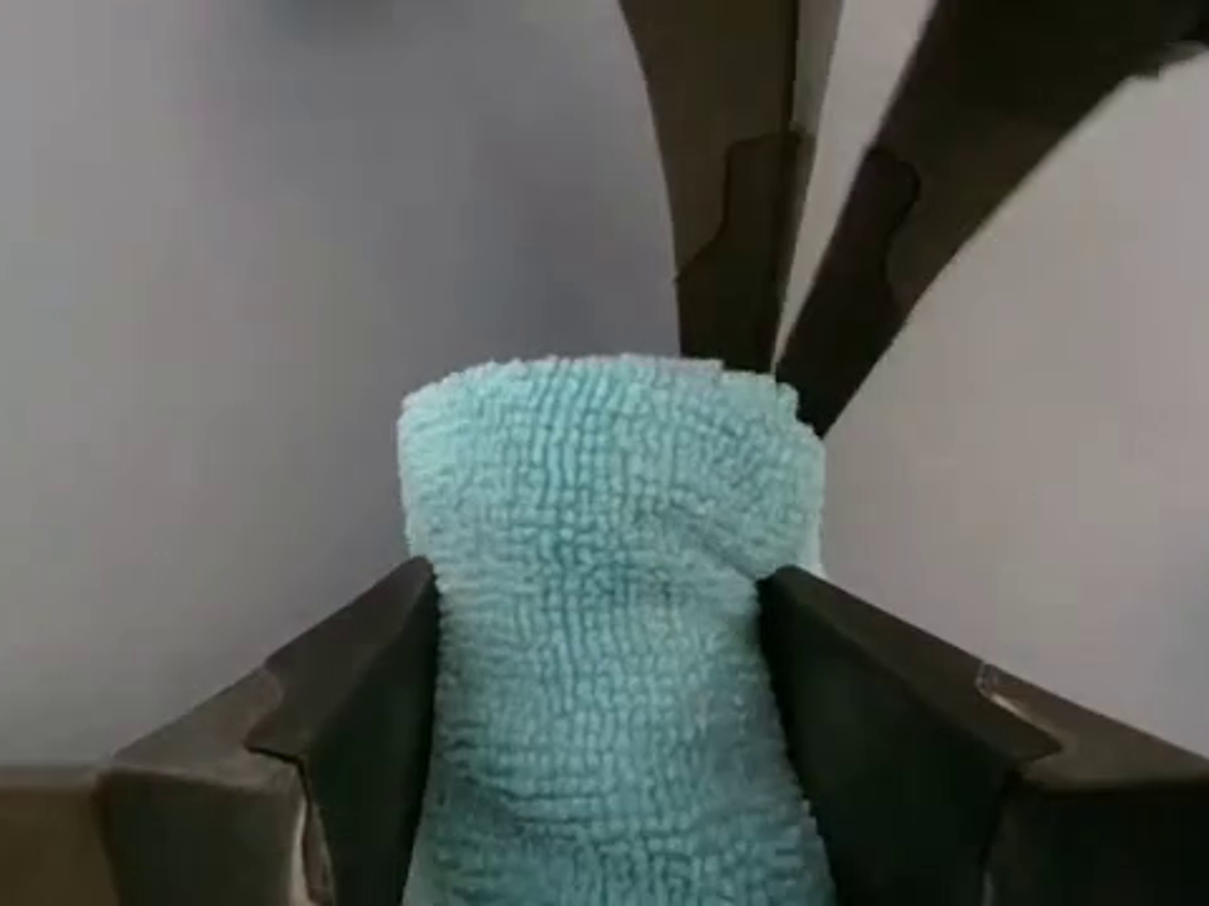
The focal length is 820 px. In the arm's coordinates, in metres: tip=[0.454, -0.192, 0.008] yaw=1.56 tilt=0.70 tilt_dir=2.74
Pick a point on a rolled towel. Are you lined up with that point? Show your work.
Rolled towel: pixel (608, 605)
Where the gripper would land if lowered straight down: (596, 602)
Error right in the picture: about -0.007 m
Error up in the picture: about -0.002 m
Picture right, in the arm's axes = (cos(yaw), sin(yaw)) = (cos(1.56), sin(1.56)) = (0.011, 1.000)
Picture up, in the arm's axes = (-sin(yaw), cos(yaw)) = (-1.000, 0.011)
Move = error right * picture right + error up * picture up = -0.007 * (0.011, 1.000) + (-0.002) * (-1.000, 0.011) = (0.002, -0.007) m
New position = tip + move = (0.454, -0.192) + (0.002, -0.007) = (0.456, -0.199) m
Distance to move = sqrt(0.002^2 + (-0.007)^2) = 0.007 m
Lined up (within 0.02 m)? 0.007 < 0.02, so yes
